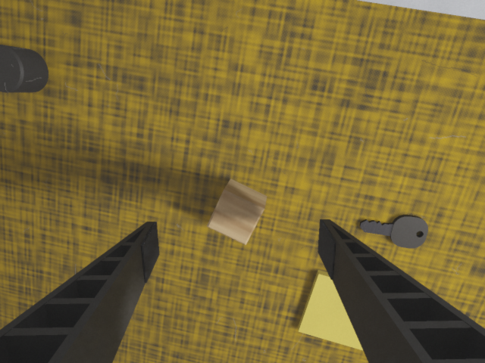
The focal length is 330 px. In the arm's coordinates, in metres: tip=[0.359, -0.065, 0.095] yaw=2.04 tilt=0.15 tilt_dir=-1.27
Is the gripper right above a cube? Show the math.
Cube: pixel (237, 212)
Where the gripper would land: (247, 211)
Error right in the image ≈ -0.005 m
Error up in the image ≈ -0.001 m
Image right, in the arm's axes = (cos(yaw), sin(yaw)) = (cos(2.04), sin(2.04)) = (-0.452, 0.892)
Image up, in the arm's axes = (-sin(yaw), cos(yaw)) = (-0.892, -0.452)
Move = error right × image right + error up × image up = -0.005 × (-0.452, 0.892) + (-0.001) × (-0.892, -0.452) = (0.003, -0.004) m
Goal = tip + move = (0.359, -0.065) + (0.003, -0.004) = (0.362, -0.069) m
Distance to move = √(0.003² + (-0.004)²) = 0.005 m
Lined up (within 0.02 m)? 0.005 < 0.02, so yes
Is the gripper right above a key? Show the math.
Key: pixel (399, 230)
Where the gripper would land: (247, 211)
Error right in the image ≈ 0.088 m
Error up in the image ≈ -0.016 m
Image right, in the arm's axes = (cos(yaw), sin(yaw)) = (cos(2.04), sin(2.04)) = (-0.452, 0.892)
Image up, in the arm's axes = (-sin(yaw), cos(yaw)) = (-0.892, -0.452)
Move = error right × image right + error up × image up = 0.088 × (-0.452, 0.892) + (-0.016) × (-0.892, -0.452) = (-0.026, 0.086) m
Goal = tip + move = (0.359, -0.065) + (-0.026, 0.086) = (0.333, 0.021) m
Distance to move = √((-0.026)² + 0.086²) = 0.090 m
Lined up (within 0.02 m)? 0.090 ≥ 0.02, so no
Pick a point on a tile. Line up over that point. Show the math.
Tile: pixel (327, 314)
Where the gripper would land: (247, 211)
Error right in the image ≈ 0.051 m
Error up in the image ≈ -0.075 m
Image right, in the arm's axes = (cos(yaw), sin(yaw)) = (cos(2.04), sin(2.04)) = (-0.452, 0.892)
Image up, in the arm's axes = (-sin(yaw), cos(yaw)) = (-0.892, -0.452)
Move = error right × image right + error up × image up = 0.051 × (-0.452, 0.892) + (-0.075) × (-0.892, -0.452) = (0.044, 0.079) m
Goal = tip + move = (0.359, -0.065) + (0.044, 0.079) = (0.403, 0.014) m
Distance to move = √(0.044² + 0.079²) = 0.090 m
Lined up already (within 0.02 m)? 0.090 ≥ 0.02, so no
